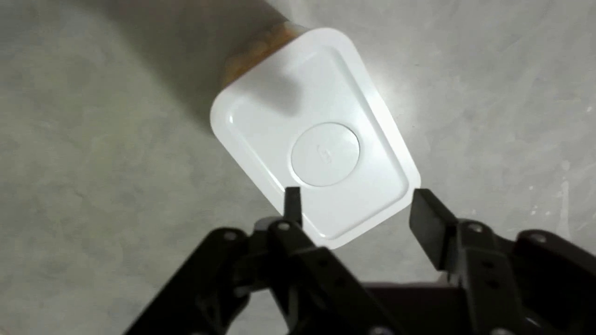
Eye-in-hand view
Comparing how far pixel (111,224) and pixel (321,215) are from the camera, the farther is pixel (111,224).
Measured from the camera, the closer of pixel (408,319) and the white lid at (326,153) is pixel (408,319).
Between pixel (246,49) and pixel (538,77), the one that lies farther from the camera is pixel (538,77).
